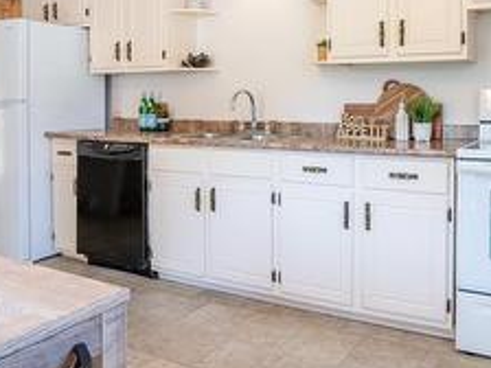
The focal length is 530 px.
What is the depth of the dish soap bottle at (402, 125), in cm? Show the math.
Edge pixels: (402, 101), (402, 143)
Actual size: about 24.4 cm
Size in the image = 143 - 101 = 42 px
Distance from the camera = focal length * actual size / size in the image = 530 * 24.4 / 42 = 307.9 cm
